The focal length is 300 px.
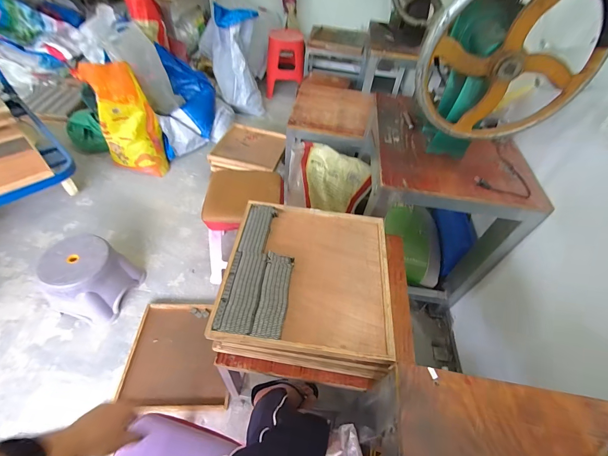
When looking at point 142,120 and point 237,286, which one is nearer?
point 237,286

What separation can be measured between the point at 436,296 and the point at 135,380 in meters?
1.30

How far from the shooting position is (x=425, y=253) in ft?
4.40

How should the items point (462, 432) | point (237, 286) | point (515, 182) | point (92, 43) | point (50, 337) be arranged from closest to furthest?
point (462, 432), point (237, 286), point (515, 182), point (50, 337), point (92, 43)

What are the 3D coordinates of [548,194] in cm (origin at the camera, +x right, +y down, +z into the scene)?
(74.0, -10.0, 89.3)

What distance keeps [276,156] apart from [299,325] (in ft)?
4.20

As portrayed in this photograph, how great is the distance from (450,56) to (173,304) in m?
1.38

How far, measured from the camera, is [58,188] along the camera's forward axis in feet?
5.44

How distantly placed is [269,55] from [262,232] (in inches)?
91.46

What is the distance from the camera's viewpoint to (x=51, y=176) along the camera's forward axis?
56.63 inches

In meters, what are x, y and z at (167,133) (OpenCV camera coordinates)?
(-0.881, -0.607, 1.908)

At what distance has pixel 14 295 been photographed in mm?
1342

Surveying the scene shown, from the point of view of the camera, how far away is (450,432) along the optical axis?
0.47 meters

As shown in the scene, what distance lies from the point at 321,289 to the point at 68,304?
1.16 meters

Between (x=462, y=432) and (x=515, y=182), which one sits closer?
(x=462, y=432)

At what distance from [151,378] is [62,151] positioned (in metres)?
1.31

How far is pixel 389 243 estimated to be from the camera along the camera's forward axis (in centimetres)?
101.4

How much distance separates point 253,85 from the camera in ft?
7.92

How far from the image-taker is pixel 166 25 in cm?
220.1

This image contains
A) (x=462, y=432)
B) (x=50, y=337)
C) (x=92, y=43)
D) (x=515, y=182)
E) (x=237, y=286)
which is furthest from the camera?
(x=92, y=43)

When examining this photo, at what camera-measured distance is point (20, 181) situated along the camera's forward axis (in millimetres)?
1361

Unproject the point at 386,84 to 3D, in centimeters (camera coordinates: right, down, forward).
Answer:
(51.2, -89.1, 183.3)
